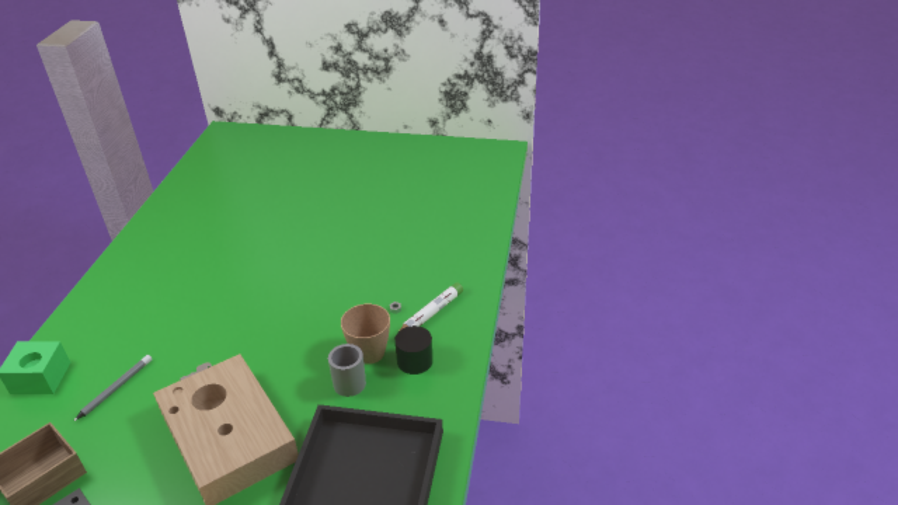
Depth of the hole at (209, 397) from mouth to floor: 3cm
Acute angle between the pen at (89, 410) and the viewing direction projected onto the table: 32°
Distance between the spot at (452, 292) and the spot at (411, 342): 14cm
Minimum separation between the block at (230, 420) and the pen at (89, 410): 8cm
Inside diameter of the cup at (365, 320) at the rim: 6cm
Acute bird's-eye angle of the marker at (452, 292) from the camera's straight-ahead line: 42°
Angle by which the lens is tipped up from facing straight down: 51°
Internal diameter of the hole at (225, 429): 2cm
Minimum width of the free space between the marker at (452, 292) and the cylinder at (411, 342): 2cm
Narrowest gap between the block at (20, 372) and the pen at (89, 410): 6cm
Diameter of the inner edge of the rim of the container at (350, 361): 4cm
